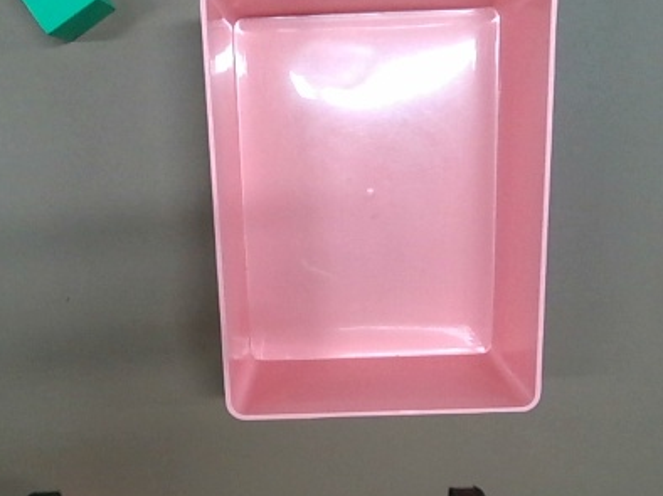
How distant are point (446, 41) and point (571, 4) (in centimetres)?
10.4

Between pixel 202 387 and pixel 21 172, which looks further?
pixel 202 387

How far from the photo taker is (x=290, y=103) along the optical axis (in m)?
0.546

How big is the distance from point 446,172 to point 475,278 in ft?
0.320

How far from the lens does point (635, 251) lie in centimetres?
58.1

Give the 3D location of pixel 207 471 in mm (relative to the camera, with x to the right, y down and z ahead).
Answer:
(-119, 214, 612)

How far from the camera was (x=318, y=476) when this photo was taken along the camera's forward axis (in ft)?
2.024

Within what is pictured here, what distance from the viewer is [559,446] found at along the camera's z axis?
0.618 metres

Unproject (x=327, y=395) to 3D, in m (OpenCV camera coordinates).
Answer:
(-0.004, 0.119, 0.523)

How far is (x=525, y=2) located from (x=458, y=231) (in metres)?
0.190

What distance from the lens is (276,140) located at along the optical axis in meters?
0.552

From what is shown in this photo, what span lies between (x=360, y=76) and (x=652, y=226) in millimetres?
284

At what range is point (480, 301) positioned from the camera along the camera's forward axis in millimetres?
585

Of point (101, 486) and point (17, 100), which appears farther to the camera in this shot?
point (101, 486)

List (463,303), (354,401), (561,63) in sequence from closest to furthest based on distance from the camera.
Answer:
1. (354,401)
2. (561,63)
3. (463,303)

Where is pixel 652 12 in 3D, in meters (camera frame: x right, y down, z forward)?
(0.259, -0.191, 0.541)

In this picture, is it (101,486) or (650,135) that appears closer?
(650,135)

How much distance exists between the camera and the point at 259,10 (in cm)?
51.3

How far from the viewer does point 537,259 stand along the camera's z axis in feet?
1.590

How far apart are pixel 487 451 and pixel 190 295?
313 mm

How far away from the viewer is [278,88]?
543 millimetres

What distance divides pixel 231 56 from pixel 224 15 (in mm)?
37

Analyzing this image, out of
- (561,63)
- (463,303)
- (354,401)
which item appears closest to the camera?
(354,401)
